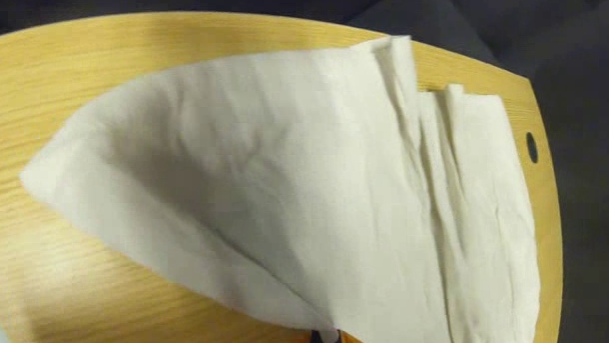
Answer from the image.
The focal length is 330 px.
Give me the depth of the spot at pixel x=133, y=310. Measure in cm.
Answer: It's 11.3 cm away.
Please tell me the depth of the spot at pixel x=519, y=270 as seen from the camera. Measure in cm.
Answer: About 30.7 cm from the camera.
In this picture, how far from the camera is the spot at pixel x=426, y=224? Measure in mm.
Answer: 219 mm from the camera.
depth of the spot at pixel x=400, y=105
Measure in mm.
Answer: Approximately 219 mm.
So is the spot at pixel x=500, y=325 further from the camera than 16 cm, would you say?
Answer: yes
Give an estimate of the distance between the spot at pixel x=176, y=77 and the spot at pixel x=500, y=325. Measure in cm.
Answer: Looks like 37.7 cm.
